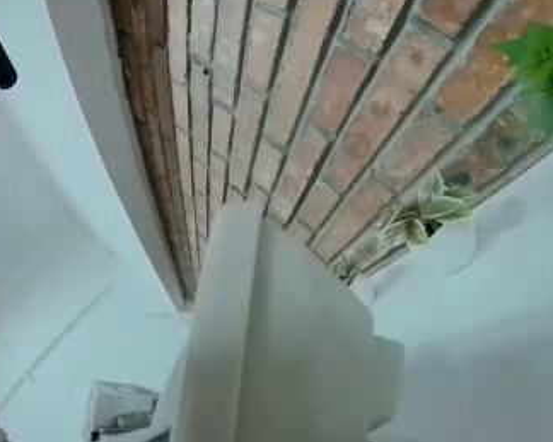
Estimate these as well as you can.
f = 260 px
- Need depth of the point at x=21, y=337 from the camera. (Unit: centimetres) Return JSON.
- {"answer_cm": 154.6}
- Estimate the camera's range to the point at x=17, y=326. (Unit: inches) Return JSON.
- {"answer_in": 62.4}
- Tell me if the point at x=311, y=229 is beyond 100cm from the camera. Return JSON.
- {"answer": false}
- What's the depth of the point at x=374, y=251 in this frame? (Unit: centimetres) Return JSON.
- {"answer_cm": 42.2}
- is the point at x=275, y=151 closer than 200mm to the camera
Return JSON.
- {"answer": false}
